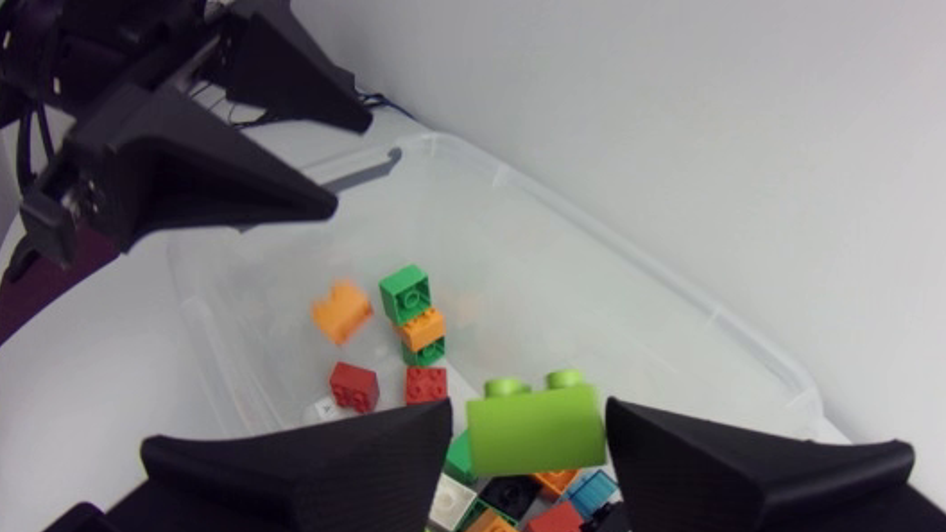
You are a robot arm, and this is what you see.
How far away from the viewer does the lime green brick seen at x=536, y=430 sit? 0.10 metres
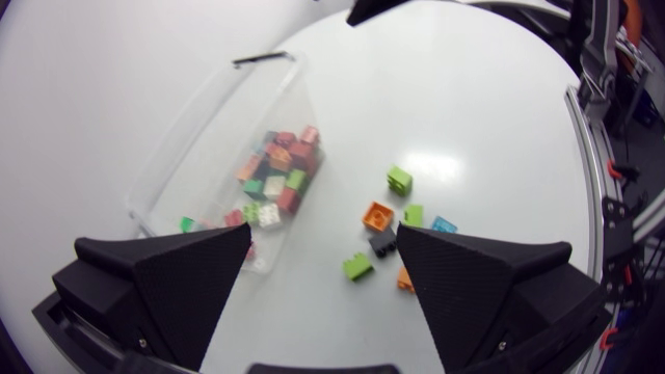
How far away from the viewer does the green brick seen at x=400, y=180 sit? 0.30 metres
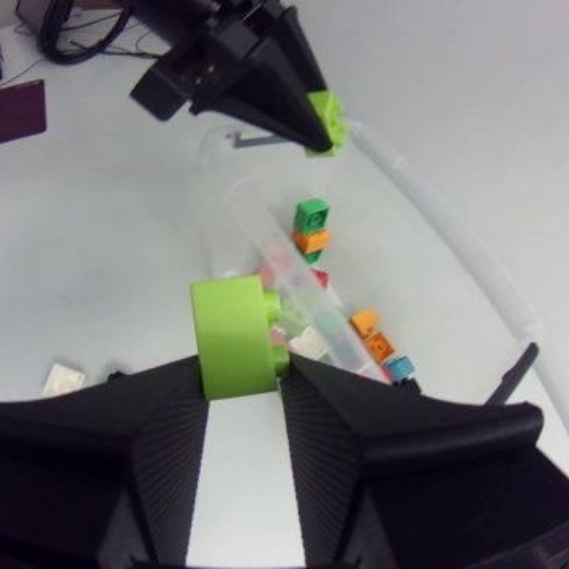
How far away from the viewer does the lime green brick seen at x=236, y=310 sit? 0.09 metres
